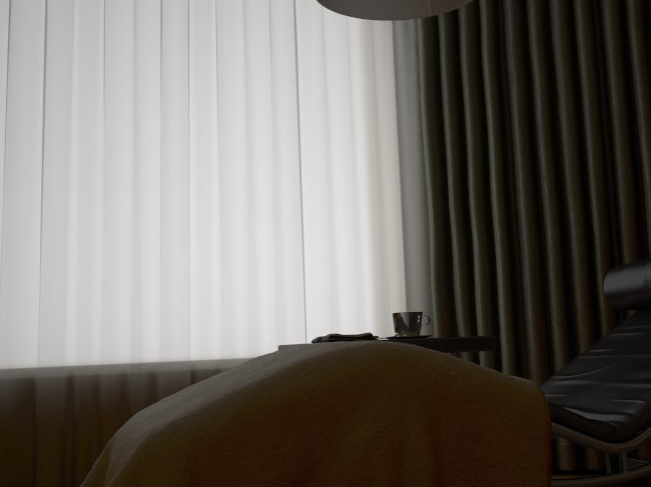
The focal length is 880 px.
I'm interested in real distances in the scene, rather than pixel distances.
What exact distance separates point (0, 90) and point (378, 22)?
1.56 meters

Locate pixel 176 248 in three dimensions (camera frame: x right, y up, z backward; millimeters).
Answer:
(-572, -18, -3443)

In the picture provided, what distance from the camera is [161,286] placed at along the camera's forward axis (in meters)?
3.39

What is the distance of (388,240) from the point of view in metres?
3.69

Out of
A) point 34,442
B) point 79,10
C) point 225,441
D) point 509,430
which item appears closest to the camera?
point 225,441

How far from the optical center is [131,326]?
3358 millimetres

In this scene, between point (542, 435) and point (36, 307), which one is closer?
point (542, 435)

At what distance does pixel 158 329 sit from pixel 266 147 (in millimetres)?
846

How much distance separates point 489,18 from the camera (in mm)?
3550

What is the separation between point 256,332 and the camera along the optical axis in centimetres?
347

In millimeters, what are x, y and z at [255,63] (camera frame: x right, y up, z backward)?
(-286, 743, -3641)

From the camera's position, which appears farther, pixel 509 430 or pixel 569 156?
pixel 569 156

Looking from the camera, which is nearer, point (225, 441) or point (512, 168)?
point (225, 441)

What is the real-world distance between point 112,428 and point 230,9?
172cm

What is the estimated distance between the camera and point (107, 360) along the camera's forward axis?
3.32 m

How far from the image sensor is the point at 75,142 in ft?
11.3

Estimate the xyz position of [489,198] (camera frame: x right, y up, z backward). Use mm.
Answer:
(665, 183, -3563)

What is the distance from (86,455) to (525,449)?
204 cm

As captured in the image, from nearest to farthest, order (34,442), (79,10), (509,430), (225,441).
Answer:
(225,441) < (509,430) < (34,442) < (79,10)

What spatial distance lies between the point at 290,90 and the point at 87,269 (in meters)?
1.08

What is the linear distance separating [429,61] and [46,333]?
1.86m

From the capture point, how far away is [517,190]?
3.45m

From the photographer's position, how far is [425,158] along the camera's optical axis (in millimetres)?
3678
